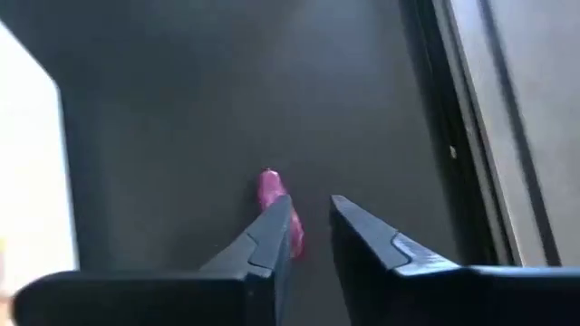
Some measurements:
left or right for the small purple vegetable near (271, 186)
left

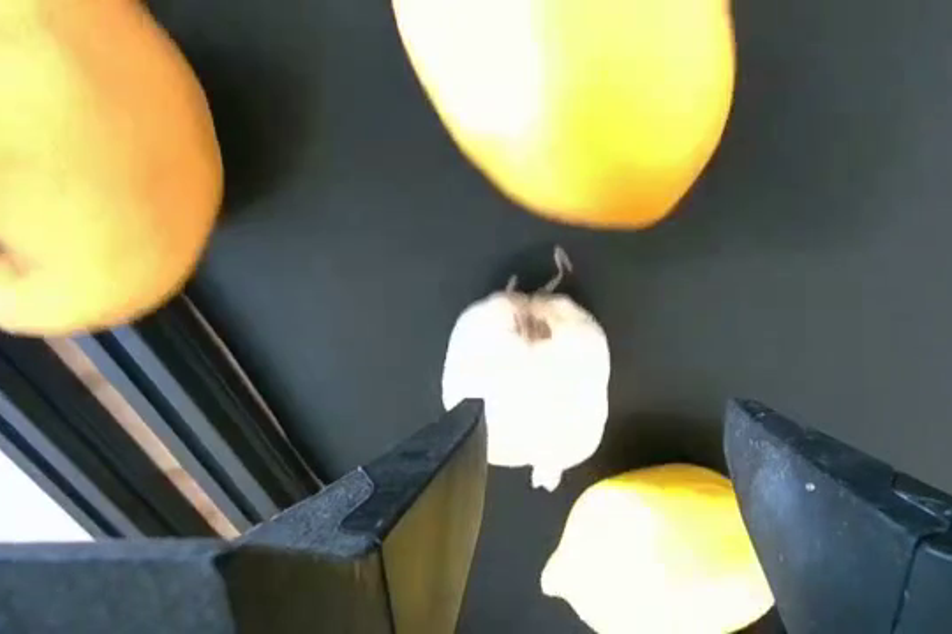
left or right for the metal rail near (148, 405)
left

